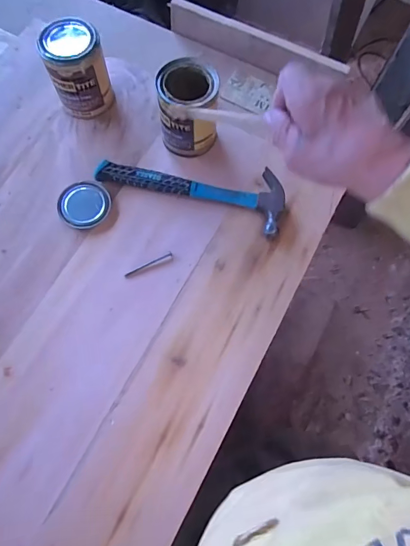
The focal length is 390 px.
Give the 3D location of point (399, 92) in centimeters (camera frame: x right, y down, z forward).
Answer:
(49.8, -46.3, 98.8)

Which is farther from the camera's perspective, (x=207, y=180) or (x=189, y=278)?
(x=207, y=180)

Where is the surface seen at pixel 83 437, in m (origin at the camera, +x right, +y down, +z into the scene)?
(-0.145, 0.197, 0.461)

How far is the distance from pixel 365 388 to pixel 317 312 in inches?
11.69

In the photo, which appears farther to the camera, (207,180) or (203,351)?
(207,180)

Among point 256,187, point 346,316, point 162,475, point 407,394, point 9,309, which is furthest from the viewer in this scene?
point 346,316

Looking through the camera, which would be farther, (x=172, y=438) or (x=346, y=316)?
(x=346, y=316)

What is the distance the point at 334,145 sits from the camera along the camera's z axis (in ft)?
1.019

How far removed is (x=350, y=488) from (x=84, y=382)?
0.321m

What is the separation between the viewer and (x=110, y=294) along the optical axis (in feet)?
1.706

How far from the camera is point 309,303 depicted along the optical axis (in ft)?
4.691

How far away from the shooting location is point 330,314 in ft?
4.502

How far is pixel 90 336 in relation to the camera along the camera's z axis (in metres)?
0.499

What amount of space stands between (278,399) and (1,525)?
981 millimetres

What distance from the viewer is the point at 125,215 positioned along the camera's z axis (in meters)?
0.559

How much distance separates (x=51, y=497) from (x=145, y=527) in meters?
0.113

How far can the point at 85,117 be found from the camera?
2.017 feet

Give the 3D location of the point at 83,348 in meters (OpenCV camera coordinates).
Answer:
(-0.155, 0.096, 0.495)

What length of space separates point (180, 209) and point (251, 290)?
0.156m

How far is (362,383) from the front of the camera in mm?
1276

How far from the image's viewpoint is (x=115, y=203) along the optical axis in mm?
564

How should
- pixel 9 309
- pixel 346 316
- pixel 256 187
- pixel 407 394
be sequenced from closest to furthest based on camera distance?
pixel 9 309 < pixel 256 187 < pixel 407 394 < pixel 346 316

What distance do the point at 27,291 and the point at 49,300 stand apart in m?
0.034
